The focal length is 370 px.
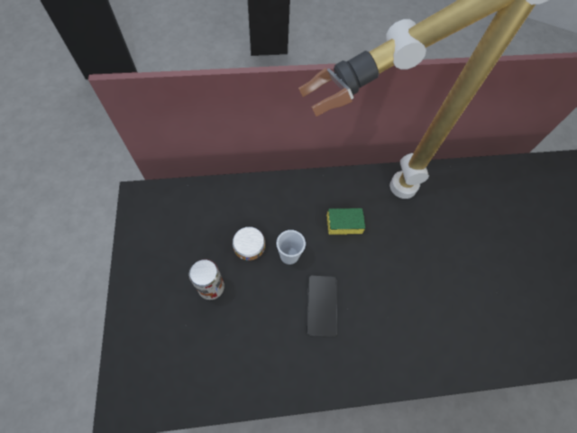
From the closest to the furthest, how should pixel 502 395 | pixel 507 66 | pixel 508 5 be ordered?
1. pixel 508 5
2. pixel 507 66
3. pixel 502 395

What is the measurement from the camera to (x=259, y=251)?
3.133ft

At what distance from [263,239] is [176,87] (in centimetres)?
47.0

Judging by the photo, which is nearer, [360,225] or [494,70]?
[360,225]

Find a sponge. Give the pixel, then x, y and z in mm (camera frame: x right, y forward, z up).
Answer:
(345, 221), at (155, 1002, -13)

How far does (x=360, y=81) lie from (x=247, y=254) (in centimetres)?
49.4

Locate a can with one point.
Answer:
[249, 243]

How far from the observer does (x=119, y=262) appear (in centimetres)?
96.2

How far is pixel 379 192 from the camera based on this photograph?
1.089 metres

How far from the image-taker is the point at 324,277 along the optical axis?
95.7 cm

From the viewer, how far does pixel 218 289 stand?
88.6 centimetres

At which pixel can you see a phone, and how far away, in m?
[322, 306], 0.923 m

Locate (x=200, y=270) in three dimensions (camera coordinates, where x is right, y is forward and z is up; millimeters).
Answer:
(-199, 834, -121)

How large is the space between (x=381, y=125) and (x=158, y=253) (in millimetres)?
810

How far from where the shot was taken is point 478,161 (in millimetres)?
1156

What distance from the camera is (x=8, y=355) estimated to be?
5.357 feet

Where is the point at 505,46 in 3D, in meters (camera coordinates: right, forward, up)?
(0.376, 0.641, 0.295)

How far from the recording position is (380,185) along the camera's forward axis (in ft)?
3.611

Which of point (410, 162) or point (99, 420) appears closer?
point (99, 420)

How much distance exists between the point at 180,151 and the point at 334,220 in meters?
0.582
